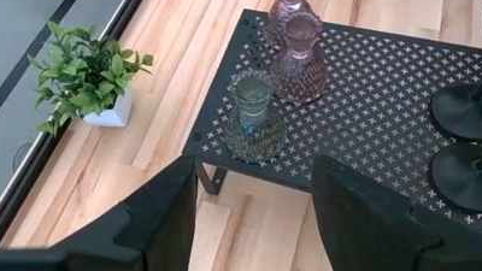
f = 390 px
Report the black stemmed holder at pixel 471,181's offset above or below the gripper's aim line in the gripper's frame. down 5.1 inches
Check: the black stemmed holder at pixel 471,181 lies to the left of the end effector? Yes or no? no
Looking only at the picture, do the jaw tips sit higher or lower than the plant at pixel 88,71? lower
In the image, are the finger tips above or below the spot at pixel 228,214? above
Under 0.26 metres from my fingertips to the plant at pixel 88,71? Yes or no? no
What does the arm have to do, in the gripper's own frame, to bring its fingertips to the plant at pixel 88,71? left 7.3 inches / down 2.9 inches / forward 15.5 inches
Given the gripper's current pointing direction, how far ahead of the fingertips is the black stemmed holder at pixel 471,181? 8.5 inches
